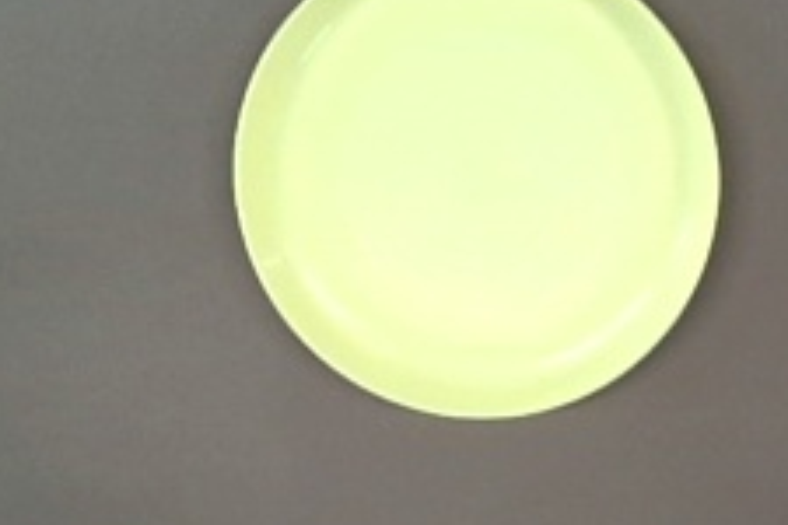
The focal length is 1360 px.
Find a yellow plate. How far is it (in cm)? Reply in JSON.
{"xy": [474, 134], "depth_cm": 52.4}
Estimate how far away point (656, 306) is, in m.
0.54
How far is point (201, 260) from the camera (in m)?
0.55
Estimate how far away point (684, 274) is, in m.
0.53
